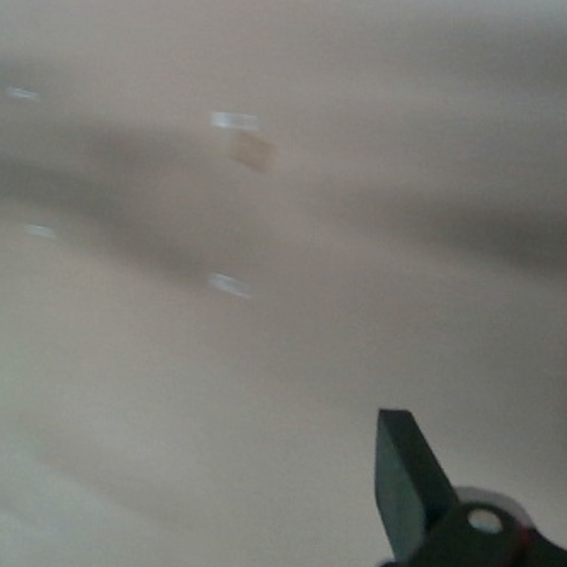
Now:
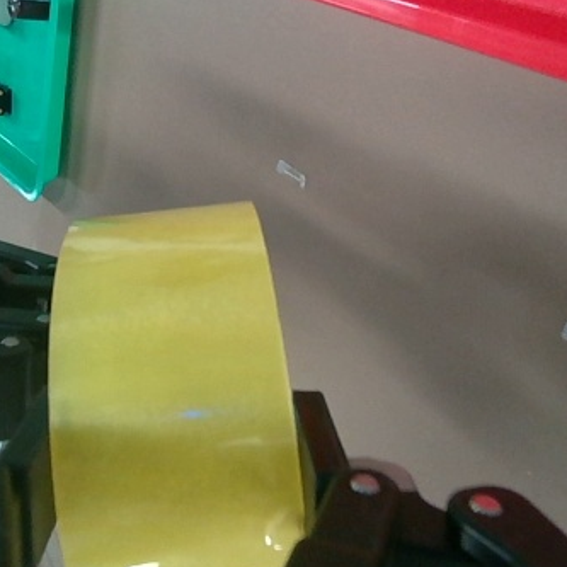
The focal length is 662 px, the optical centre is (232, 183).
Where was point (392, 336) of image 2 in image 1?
[128, 181]
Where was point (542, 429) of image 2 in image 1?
[229, 194]
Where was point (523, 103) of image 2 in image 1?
out of view
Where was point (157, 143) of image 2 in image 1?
out of view
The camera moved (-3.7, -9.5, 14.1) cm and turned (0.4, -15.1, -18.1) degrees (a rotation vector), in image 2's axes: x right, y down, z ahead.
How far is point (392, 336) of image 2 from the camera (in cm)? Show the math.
Same point in image 1: (128, 181)
Lens distortion: small
Corrected for the turn = (128, 181) rotated by (-0.4, 15.1, 18.1) degrees = (306, 181)
Parallax in y = 181 - 336 = -155 px
Pixels from centre = 181 - 183 = -2 px
Depth = (focal length × move down - pixels from centre × move ahead) / parallax = (662 × (-9.5) - (-2) × 14.1) / (-155) = (-6289 - (-28.2)) / (-155) = -6260.8 / (-155) = 40.4 cm
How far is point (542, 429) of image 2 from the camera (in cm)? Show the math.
Same point in image 1: (229, 194)
Lens distortion: small
Corrected for the turn = (229, 194) rotated by (-0.4, 15.1, 18.1) degrees = (400, 226)
Parallax in y = 226 - 429 = -203 px
Pixels from centre = 226 - 183 = 43 px
Depth = (focal length × move down - pixels from centre × move ahead) / parallax = (662 × (-9.5) - 43 × 14.1) / (-203) = (-6289 - 606.3) / (-203) = -6895.3 / (-203) = 34.0 cm
